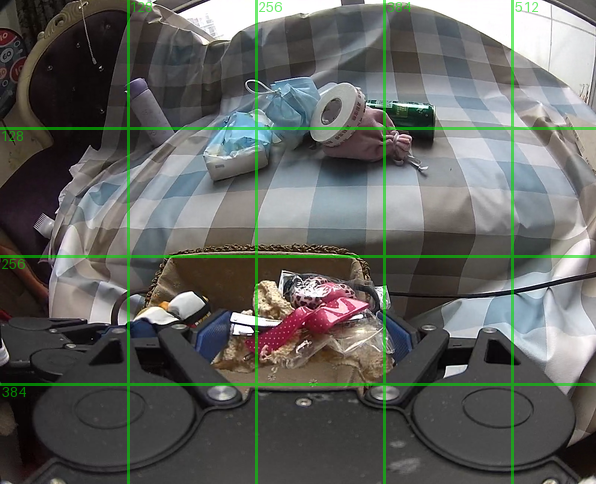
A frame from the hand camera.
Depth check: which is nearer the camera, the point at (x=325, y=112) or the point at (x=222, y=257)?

the point at (x=222, y=257)

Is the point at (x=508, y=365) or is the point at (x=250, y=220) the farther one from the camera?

The point at (x=250, y=220).

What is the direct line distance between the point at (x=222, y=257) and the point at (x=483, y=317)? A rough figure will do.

Just about 26 centimeters.

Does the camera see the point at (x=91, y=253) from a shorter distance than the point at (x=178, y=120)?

Yep.

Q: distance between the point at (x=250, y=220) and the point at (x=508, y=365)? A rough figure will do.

Just about 29 centimeters.

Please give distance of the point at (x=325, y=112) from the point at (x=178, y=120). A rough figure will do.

~47 centimeters

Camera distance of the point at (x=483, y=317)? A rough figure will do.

Looks like 20 centimeters.

